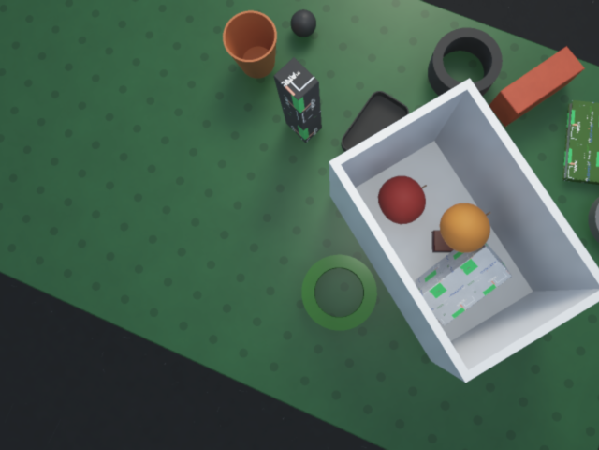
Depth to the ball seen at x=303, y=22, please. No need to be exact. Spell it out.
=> eight hundred seventy-three millimetres
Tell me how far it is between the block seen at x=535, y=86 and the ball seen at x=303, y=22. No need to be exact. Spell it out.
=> three hundred seventy-three millimetres
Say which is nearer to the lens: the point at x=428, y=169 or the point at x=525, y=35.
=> the point at x=428, y=169
